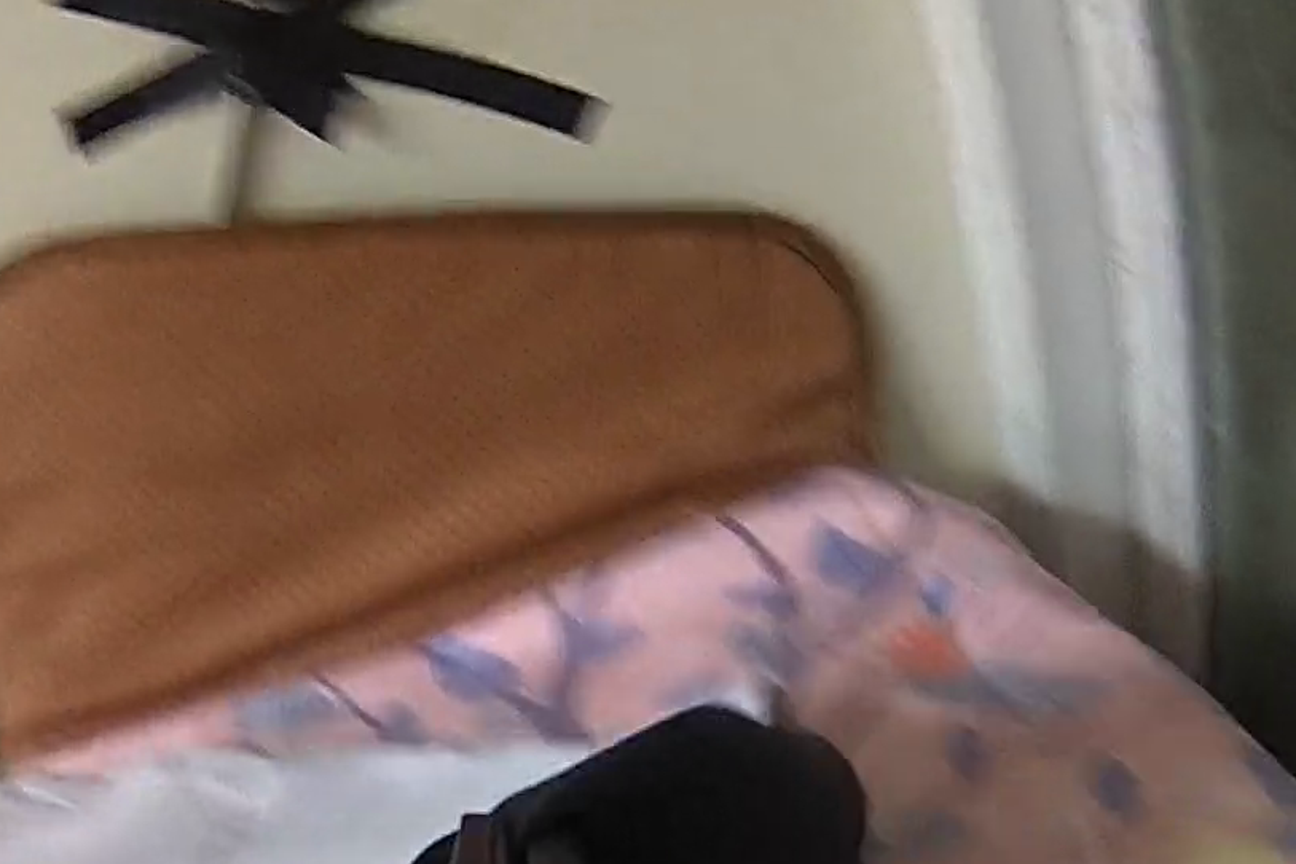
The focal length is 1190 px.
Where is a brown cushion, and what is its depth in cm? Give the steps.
Location: (214, 459)
Edge pixels: (325, 221), (451, 619)
Apparent span = sqrt((451 - 325)^2 + (619 - 221)^2) = 417 px
Real span: about 16.0 cm
Distance from the camera = focal length * real span / apparent span = 1190 * 16.0 / 417 = 45.7 cm
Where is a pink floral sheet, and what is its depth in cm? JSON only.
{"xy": [1073, 804], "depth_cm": 28.4}
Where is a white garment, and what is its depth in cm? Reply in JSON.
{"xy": [204, 840], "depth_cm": 39.7}
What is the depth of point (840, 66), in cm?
42.8
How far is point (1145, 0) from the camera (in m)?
0.339
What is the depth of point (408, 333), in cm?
43.5
